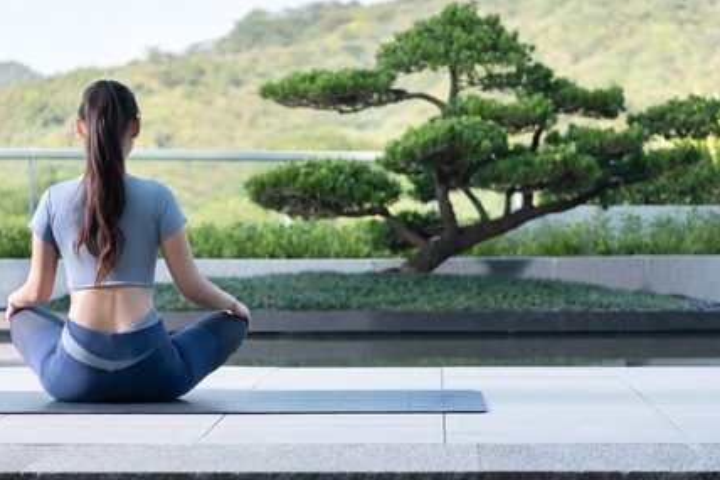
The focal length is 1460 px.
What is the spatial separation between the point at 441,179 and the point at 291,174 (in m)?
1.31

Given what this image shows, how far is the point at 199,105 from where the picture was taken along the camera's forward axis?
1784 inches

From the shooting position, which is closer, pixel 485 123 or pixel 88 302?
pixel 88 302

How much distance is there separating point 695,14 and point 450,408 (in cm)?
4318

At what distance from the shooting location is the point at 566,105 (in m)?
13.1

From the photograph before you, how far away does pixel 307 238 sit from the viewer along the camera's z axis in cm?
1428

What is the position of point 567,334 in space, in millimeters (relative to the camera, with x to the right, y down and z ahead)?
(1544, 700, 10919)

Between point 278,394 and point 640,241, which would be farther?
point 640,241

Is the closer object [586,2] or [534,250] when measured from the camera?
[534,250]

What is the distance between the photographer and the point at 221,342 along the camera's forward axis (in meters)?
5.23

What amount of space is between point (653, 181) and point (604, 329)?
3.48m

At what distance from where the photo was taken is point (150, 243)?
194 inches

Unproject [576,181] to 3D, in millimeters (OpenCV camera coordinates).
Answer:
(1804, -492, 12249)

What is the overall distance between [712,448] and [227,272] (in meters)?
9.90

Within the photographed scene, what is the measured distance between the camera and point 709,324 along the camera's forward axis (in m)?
11.0

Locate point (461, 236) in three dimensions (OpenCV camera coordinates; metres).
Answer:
(0.89, -0.03, 12.86)

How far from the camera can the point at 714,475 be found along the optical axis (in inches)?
151

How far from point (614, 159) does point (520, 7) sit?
3536 centimetres

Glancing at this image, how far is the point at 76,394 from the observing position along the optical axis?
515 cm

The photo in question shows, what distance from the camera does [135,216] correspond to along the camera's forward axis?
4.89 meters

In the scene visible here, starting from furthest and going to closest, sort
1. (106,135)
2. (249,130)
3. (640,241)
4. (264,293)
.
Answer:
(249,130)
(640,241)
(264,293)
(106,135)

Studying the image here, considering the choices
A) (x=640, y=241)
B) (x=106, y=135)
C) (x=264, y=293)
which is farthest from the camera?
(x=640, y=241)

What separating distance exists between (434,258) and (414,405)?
7.71 m
